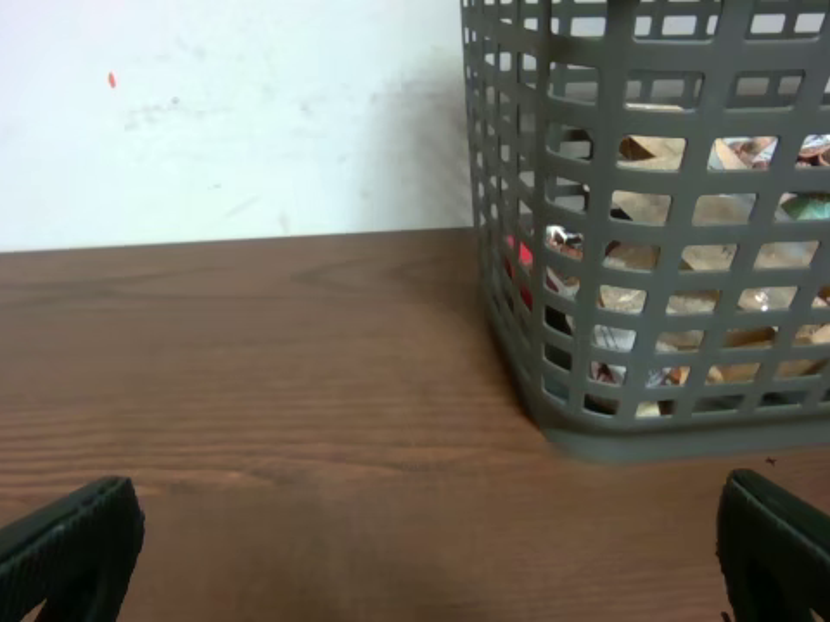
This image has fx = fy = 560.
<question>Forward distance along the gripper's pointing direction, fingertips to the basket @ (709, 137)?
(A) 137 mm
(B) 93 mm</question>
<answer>(A)</answer>
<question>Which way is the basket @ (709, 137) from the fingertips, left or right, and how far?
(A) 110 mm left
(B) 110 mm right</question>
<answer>(B)</answer>
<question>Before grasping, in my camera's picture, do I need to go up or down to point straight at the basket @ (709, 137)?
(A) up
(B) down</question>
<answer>(A)</answer>
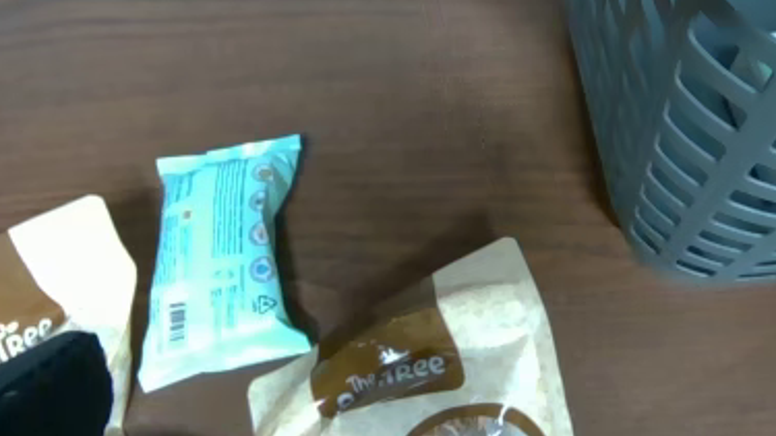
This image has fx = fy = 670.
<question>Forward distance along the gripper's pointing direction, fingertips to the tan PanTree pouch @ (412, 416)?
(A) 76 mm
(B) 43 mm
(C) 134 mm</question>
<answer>(C)</answer>
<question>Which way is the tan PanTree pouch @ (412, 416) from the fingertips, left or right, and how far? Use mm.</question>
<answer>4 mm left</answer>
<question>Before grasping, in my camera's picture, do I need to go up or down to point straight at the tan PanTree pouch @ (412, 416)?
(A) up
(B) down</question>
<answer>(B)</answer>
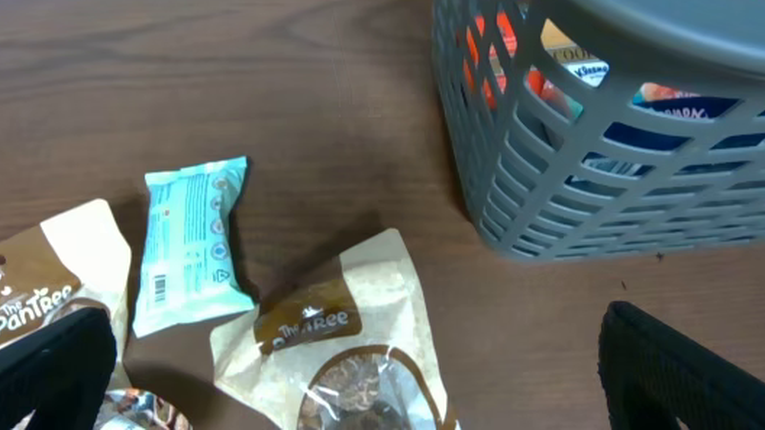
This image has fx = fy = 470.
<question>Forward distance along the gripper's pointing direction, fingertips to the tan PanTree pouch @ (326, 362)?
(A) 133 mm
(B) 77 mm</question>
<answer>(A)</answer>
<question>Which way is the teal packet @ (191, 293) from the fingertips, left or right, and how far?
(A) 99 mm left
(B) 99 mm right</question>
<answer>(A)</answer>
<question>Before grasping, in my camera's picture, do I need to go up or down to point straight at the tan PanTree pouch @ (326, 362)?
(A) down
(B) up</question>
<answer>(A)</answer>
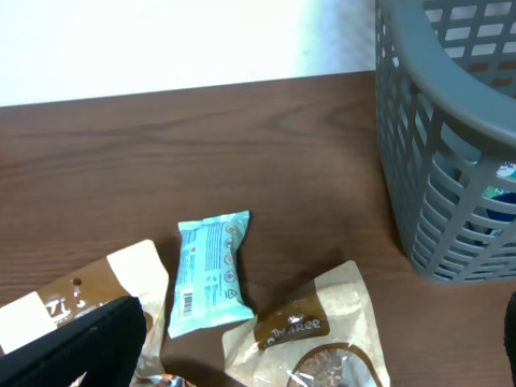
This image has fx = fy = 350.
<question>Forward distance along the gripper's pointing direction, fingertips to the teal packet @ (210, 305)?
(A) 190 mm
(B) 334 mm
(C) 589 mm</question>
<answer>(A)</answer>
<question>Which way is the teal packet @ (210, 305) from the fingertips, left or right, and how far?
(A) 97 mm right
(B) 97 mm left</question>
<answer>(B)</answer>
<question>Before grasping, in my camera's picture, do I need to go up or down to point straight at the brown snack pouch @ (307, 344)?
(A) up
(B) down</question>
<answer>(B)</answer>
